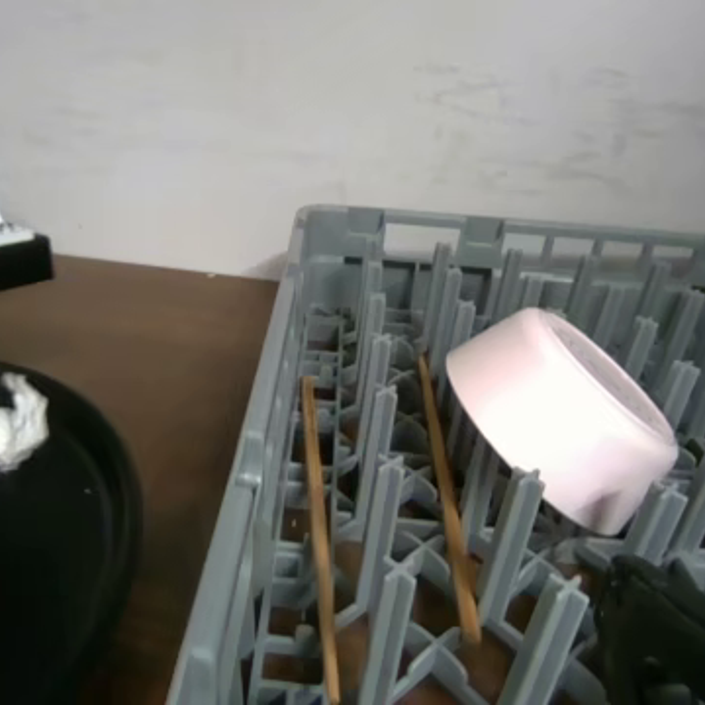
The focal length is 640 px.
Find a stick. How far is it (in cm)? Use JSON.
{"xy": [469, 615], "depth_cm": 27.7}
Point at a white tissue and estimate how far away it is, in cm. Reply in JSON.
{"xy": [10, 429], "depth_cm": 37.2}
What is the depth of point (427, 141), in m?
0.56
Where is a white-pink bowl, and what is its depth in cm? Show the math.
Location: (568, 420)
Opposite edges: (482, 333), (643, 494)
Apparent size = sqrt((643 - 482)^2 + (494 - 333)^2) = 228 px
True size: about 10.1 cm
Distance from the camera = focal length * true size / apparent size = 640 * 10.1 / 228 = 28.4 cm
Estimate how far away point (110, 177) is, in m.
0.64
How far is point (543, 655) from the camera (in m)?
0.21
